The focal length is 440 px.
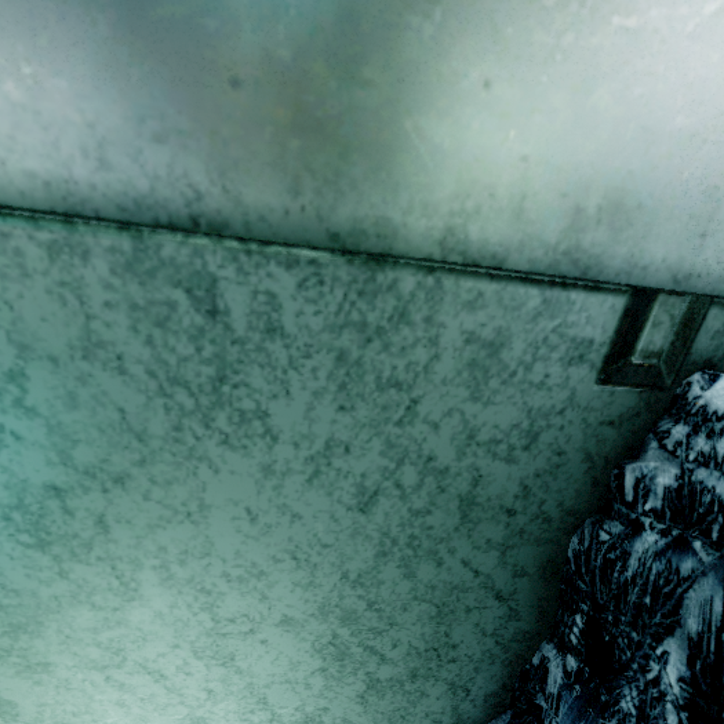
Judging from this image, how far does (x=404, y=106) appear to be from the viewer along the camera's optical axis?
0.50 meters

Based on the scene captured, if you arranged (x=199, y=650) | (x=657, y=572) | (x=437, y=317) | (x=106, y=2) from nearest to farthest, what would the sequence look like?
(x=106, y=2) < (x=437, y=317) < (x=657, y=572) < (x=199, y=650)

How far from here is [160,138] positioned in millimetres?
493

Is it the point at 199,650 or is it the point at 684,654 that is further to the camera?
the point at 199,650

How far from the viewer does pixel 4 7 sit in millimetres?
431

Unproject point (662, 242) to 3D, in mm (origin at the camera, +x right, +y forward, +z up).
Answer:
(429, 610, 171)

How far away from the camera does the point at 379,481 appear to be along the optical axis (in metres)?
0.74

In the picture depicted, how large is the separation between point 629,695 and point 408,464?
57cm

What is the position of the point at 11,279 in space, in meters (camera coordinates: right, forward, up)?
(-0.42, 0.54, 0.10)

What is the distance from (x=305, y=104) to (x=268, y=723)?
1.22 metres

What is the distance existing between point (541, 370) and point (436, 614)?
1.87ft

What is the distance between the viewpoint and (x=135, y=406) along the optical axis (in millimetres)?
632

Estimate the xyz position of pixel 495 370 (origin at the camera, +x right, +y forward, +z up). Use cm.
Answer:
(21, 67, -1)

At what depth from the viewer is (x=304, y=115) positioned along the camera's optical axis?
0.50m

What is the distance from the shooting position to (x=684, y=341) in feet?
2.26

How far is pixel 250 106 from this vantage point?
1.60 feet

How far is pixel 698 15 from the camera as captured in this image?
1.62ft

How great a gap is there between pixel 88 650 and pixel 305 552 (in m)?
0.45

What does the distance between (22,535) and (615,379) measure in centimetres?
97

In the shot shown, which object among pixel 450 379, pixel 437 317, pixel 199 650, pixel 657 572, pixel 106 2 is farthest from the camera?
pixel 199 650

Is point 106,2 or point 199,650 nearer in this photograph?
point 106,2

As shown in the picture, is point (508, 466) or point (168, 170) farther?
point (508, 466)

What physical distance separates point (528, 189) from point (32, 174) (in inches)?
22.9
